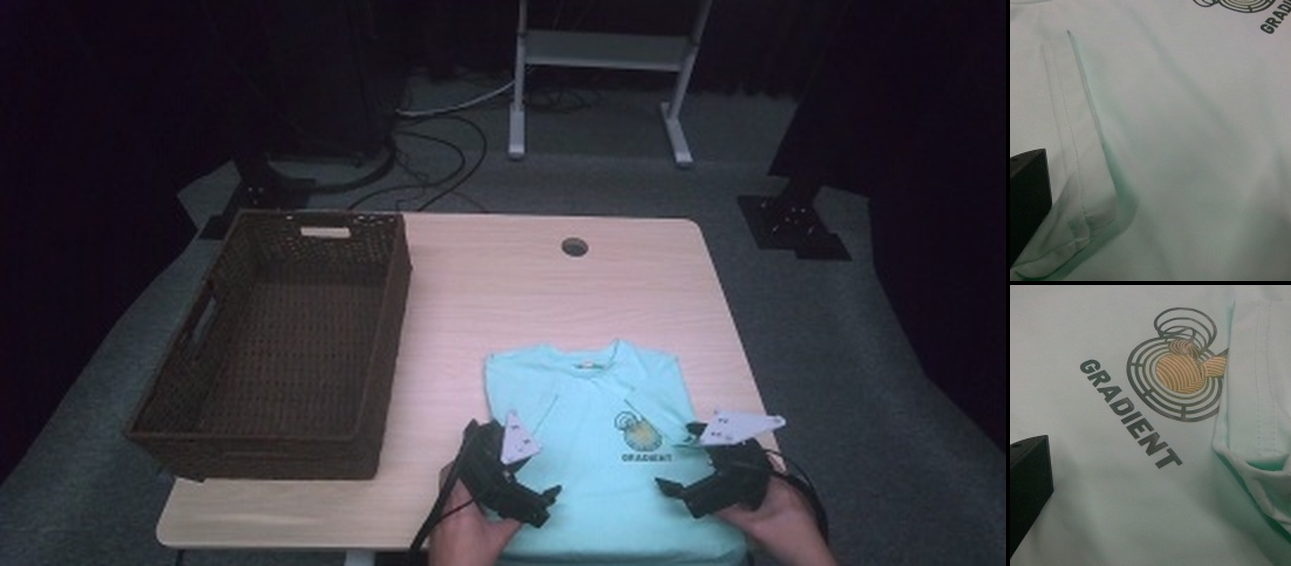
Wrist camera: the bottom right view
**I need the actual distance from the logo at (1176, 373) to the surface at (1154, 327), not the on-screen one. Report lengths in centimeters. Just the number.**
3.2

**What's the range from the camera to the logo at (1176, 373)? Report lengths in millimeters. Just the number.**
119

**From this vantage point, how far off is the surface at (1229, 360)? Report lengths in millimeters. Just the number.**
121

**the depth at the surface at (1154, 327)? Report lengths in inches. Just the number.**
5.2

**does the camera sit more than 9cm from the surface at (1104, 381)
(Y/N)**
Y

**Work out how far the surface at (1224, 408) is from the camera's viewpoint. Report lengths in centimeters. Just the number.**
10.9

